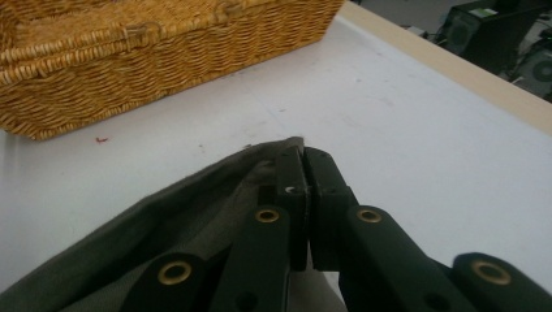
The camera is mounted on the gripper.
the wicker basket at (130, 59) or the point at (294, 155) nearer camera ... The point at (294, 155).
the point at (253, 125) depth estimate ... 27.1 cm.
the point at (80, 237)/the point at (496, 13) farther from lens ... The point at (496, 13).
